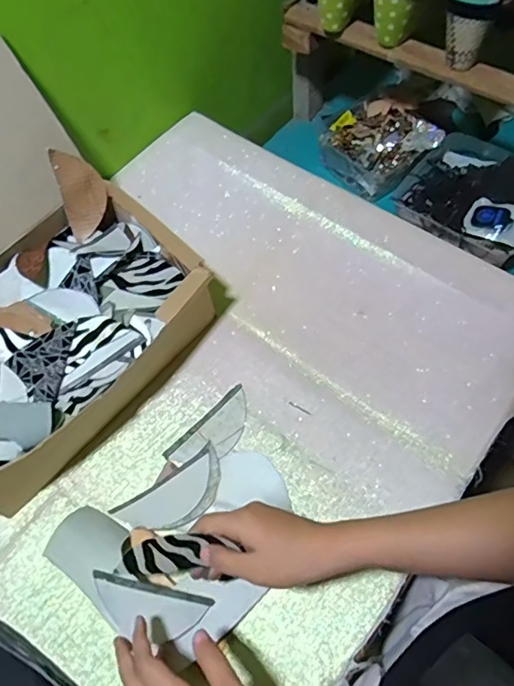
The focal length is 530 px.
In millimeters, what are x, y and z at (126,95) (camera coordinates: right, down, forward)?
(-175, -332, 687)

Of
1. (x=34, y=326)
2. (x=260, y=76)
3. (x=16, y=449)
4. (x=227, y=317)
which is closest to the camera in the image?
(x=16, y=449)

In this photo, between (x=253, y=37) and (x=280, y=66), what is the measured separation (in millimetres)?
82

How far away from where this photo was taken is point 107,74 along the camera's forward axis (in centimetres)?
64.2

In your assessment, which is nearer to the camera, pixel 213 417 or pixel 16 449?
pixel 16 449

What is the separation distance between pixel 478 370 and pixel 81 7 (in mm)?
600

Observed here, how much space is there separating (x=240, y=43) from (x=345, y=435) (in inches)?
25.06

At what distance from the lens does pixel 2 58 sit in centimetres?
50.6

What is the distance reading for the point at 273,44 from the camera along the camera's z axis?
2.818ft

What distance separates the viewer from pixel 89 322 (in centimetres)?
57.2

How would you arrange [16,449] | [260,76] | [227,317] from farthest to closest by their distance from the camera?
[260,76] → [227,317] → [16,449]

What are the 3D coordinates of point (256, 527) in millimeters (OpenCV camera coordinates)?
(-1, 146, 435)

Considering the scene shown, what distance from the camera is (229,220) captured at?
27.75 inches

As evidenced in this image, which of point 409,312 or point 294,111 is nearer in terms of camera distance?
point 409,312

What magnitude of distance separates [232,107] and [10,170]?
1.469ft

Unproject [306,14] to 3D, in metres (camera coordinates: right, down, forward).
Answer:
(0.070, -0.461, 0.716)

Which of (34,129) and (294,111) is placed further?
(294,111)

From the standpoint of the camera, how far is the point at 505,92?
0.635 metres

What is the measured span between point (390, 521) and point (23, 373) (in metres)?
0.393

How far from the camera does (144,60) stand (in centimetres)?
68.1

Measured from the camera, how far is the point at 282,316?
645 millimetres

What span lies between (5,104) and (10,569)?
0.466 m

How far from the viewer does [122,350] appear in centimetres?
56.7
